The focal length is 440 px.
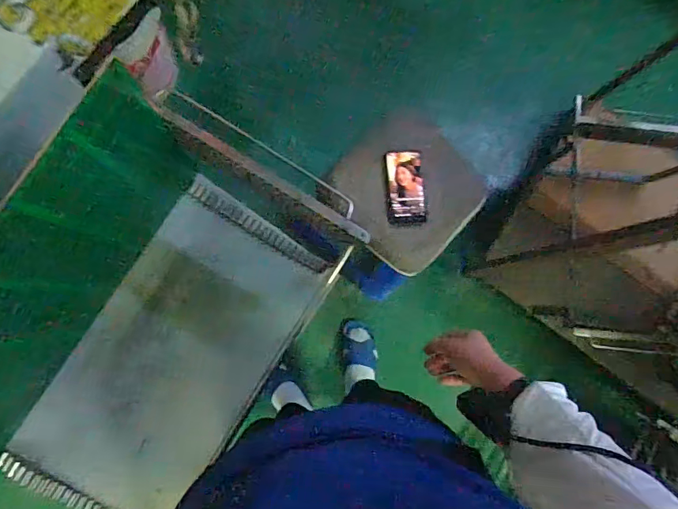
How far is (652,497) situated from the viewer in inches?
11.93

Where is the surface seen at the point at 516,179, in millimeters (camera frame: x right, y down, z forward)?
(562, -239, 1392)

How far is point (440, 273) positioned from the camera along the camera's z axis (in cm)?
150.9

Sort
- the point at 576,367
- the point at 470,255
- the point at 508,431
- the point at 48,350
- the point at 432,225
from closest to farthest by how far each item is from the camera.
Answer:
the point at 508,431 → the point at 48,350 → the point at 432,225 → the point at 576,367 → the point at 470,255

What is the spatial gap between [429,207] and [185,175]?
20.09 inches

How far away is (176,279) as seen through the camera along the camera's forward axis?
0.855 metres

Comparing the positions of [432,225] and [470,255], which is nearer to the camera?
[432,225]

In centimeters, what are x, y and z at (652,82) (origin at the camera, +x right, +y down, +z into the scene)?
(75.6, -41.4, 106.1)

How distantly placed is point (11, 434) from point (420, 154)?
3.092 ft

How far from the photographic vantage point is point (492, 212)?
1.407 m

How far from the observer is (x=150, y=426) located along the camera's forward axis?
0.830m

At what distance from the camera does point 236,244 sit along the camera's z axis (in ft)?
2.836

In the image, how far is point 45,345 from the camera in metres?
0.777

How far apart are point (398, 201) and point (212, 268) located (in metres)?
0.419

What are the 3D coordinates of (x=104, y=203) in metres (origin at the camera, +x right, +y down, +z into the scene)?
(-0.424, -0.093, 0.792)

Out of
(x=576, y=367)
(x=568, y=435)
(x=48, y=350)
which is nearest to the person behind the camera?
(x=568, y=435)

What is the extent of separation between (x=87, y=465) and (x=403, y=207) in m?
0.784

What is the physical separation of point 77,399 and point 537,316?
1.142 metres

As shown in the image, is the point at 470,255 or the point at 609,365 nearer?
the point at 609,365

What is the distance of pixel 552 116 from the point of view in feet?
4.308

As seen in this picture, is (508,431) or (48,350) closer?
(508,431)

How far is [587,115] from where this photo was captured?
47.86 inches

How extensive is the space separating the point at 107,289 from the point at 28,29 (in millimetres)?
484
